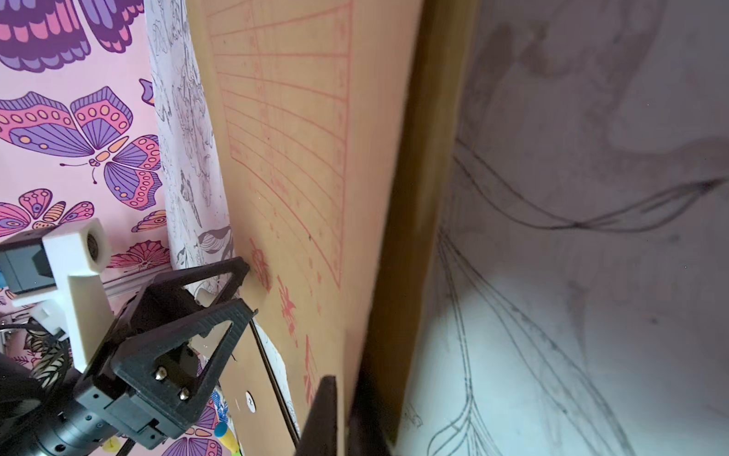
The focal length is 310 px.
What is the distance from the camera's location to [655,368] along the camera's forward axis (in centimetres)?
7.2

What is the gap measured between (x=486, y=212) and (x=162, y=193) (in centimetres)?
73.2

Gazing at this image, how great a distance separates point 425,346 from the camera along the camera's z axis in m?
0.12

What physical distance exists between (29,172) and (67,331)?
16.99 inches

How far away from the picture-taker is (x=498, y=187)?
86 millimetres

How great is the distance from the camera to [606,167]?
2.69 inches

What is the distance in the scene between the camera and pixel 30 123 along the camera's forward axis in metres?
0.39

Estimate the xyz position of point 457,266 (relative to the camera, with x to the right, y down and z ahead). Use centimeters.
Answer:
(2.9, 1.1, 10.3)

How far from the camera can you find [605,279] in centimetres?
7.4

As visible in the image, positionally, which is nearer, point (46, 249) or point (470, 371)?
point (470, 371)

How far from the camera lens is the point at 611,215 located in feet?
0.23

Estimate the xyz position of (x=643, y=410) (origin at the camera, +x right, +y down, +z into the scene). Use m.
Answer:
(0.062, 0.038, 0.076)

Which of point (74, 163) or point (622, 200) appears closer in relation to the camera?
point (622, 200)

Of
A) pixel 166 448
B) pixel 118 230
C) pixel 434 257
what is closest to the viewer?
pixel 434 257

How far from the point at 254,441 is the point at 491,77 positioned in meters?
0.54

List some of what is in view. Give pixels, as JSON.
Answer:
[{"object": "paper", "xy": [247, 290]}, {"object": "brown sheet", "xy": [311, 138]}]

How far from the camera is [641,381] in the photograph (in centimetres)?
7.5
